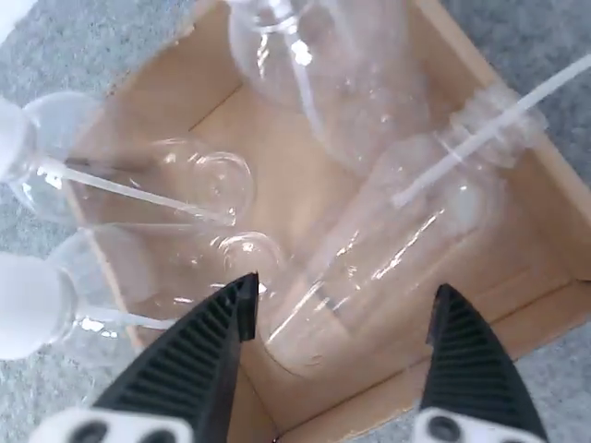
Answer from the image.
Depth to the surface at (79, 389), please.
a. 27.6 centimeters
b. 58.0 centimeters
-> a
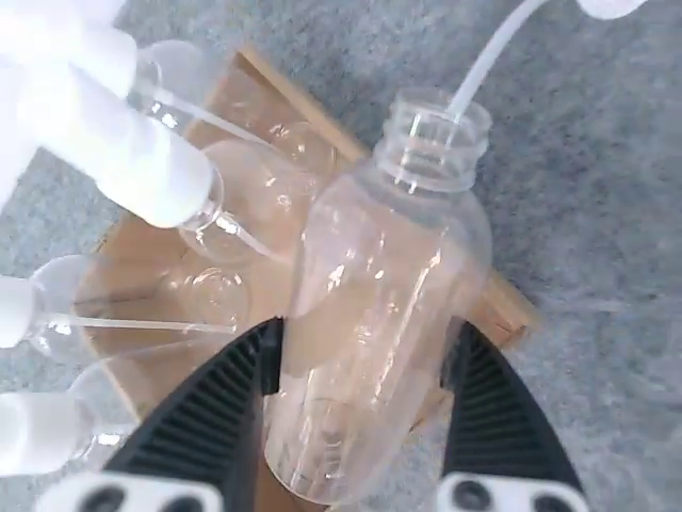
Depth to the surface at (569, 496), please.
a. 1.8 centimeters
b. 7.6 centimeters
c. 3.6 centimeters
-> b
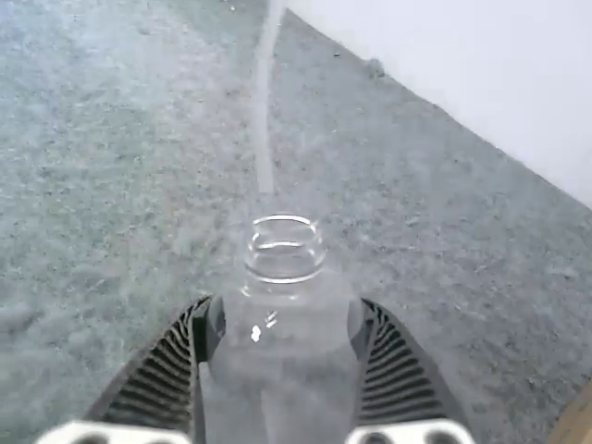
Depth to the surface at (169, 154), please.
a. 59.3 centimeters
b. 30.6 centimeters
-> b
